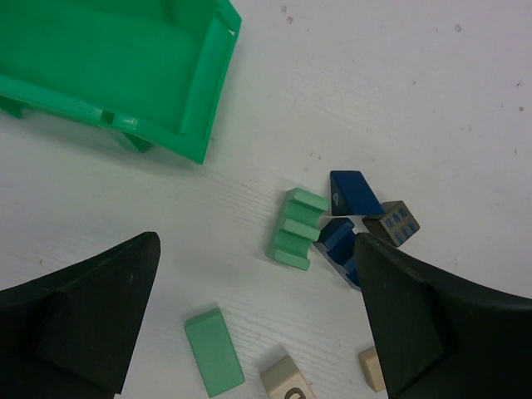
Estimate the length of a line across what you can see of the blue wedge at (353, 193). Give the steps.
True size ≈ 3.5 cm
Opposite edges: (331, 193), (373, 193)
Apparent size = 373 − 331 = 42 px
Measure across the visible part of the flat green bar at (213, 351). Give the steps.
True size ≈ 3.1 cm
Opposite edges: (194, 359), (233, 345)
Apparent size = √((233 − 194)² + (359 − 345)²) = 41 px
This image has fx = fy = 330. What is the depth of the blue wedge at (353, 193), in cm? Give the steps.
Depth = focal length × true size / apparent size = 330 × 3.5 / 42 = 27.5 cm
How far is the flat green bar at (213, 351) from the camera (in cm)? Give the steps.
Depth = focal length × true size / apparent size = 330 × 3.1 / 41 = 25.0 cm
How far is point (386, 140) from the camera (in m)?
0.307
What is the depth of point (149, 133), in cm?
19.4
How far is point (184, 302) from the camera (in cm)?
25.9
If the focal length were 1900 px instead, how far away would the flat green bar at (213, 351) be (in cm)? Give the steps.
Depth = focal length × true size / apparent size = 1900 × 3.1 / 41 = 143.7 cm
